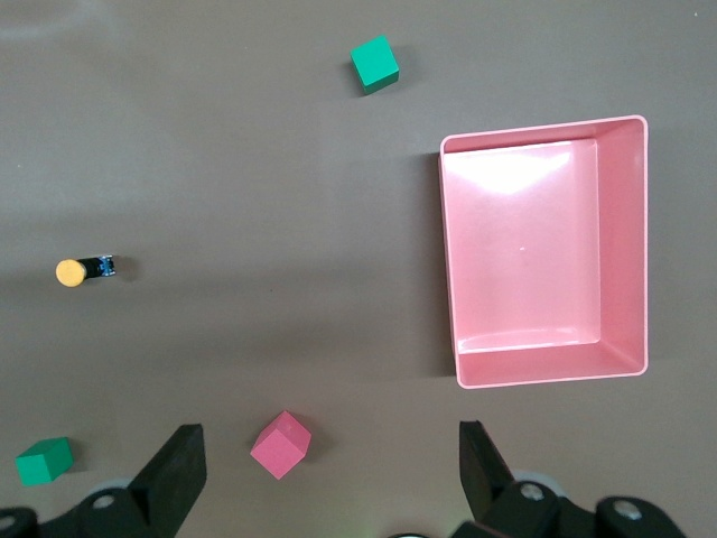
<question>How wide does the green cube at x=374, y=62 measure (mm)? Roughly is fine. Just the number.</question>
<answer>50</answer>
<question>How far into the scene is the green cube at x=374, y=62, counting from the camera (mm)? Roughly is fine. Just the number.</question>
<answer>554</answer>
